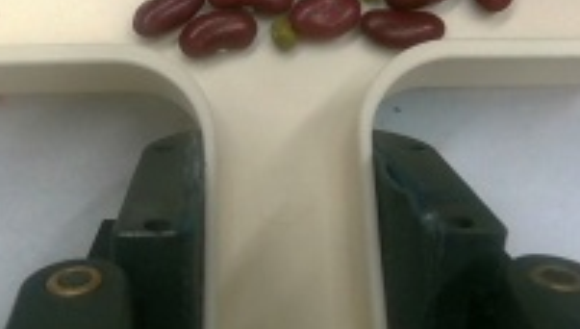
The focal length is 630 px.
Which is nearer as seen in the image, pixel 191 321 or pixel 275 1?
pixel 191 321

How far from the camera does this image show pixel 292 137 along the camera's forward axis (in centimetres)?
10.7

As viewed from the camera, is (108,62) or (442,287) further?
(108,62)

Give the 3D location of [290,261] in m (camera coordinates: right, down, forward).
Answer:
(0.000, 0.016, 0.101)

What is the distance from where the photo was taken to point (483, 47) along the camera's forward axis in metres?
0.098

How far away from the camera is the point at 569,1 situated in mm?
121

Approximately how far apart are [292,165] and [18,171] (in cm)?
5.1

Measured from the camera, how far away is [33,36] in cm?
10.9

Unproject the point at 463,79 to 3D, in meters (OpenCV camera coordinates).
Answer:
(0.029, -0.014, 0.110)

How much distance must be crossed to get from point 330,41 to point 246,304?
0.155 feet

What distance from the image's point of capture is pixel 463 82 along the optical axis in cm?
11.3

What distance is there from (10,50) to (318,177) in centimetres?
5.1

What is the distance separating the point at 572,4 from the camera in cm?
12.1

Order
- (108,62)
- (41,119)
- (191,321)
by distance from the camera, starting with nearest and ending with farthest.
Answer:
(191,321), (108,62), (41,119)

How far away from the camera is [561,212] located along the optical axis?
11.8 cm

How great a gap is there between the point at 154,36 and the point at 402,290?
0.061m

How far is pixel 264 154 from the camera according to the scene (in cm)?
10.6

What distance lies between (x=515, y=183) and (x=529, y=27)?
2.8cm

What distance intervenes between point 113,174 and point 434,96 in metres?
0.060

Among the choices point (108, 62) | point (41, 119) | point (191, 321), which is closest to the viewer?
point (191, 321)

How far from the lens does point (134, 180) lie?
78 millimetres

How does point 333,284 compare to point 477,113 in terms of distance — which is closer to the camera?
point 333,284

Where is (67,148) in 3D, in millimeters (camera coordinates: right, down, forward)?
(-41, -3, 115)
